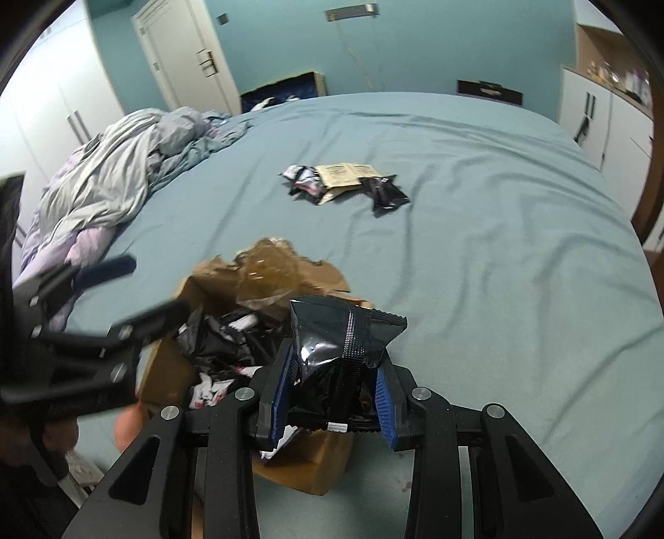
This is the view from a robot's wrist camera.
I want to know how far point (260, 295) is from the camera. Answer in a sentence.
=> Its depth is about 19.8 cm.
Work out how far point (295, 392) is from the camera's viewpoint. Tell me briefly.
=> About 9.5 cm from the camera.
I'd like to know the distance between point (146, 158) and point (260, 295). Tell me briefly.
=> Around 71.8 cm, point to point.
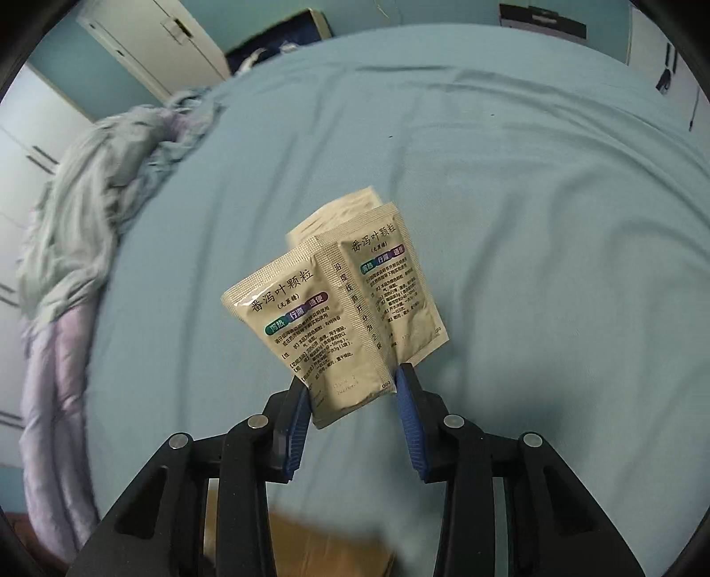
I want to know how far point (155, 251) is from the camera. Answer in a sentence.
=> Its depth is about 23.0 cm.
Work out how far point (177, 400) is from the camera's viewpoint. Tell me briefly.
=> About 16.5 cm from the camera.
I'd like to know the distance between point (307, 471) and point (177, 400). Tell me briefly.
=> Around 11.7 cm, point to point.
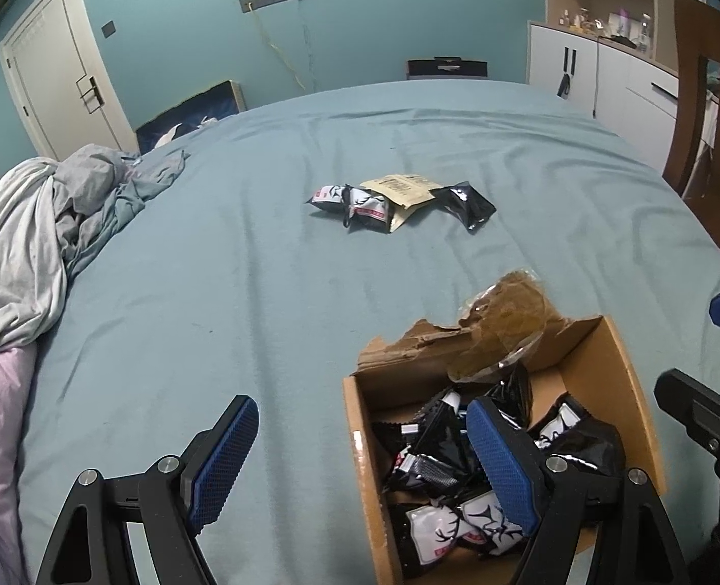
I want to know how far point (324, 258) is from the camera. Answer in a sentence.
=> Its depth is about 32.8 cm.
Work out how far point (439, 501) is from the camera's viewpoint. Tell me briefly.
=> About 15.2 cm from the camera.
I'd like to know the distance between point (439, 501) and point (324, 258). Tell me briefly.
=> Around 25.2 cm, point to point.
